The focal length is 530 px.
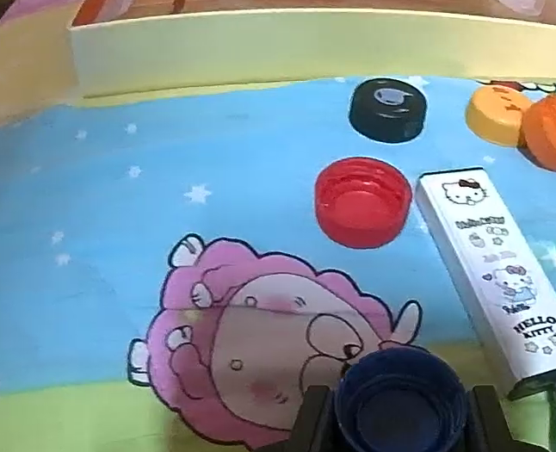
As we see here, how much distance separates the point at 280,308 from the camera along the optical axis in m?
0.15

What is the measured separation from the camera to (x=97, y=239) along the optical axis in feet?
0.54

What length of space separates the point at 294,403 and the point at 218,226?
0.210 feet

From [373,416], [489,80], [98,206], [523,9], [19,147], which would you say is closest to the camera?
[373,416]

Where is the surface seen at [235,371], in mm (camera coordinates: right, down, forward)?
(-12, 37, 135)

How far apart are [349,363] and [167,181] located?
0.09 m

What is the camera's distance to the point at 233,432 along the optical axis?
0.12 m

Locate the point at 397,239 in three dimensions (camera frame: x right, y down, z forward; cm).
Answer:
(3.8, 0.4, 16.5)

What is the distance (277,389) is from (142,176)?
0.304ft

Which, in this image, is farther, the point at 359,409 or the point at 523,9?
the point at 523,9

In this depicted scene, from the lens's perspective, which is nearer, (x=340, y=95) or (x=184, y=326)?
(x=184, y=326)

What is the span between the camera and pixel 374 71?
0.733ft

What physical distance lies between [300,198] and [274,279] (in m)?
0.04

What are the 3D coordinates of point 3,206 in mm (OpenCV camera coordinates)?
(-102, -9, 176)

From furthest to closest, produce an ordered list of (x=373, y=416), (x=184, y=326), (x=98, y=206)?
(x=98, y=206) → (x=184, y=326) → (x=373, y=416)

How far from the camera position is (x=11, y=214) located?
173mm

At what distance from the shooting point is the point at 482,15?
0.921ft

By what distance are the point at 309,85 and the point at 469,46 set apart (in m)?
0.07

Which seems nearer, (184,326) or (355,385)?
(355,385)

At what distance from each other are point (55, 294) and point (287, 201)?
8.1 cm

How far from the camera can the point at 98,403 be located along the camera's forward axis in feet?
0.42

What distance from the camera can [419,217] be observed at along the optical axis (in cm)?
17.2

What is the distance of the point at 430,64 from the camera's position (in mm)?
221
